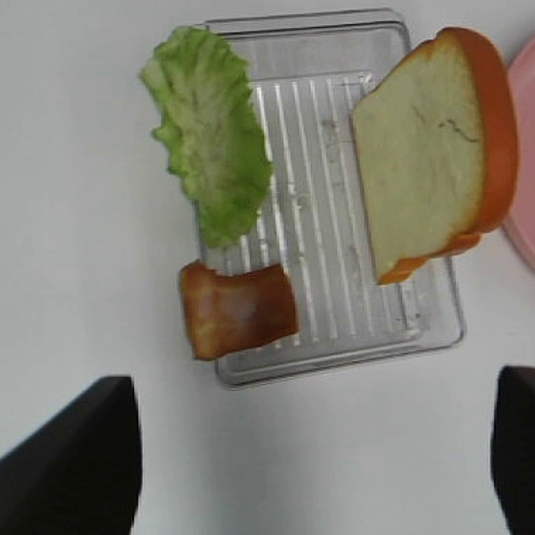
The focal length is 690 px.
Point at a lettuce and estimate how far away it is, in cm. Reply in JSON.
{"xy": [194, 76], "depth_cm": 37.2}
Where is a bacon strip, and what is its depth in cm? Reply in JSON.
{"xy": [244, 311], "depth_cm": 39.0}
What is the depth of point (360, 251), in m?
0.417
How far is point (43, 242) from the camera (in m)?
0.386
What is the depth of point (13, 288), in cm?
37.9
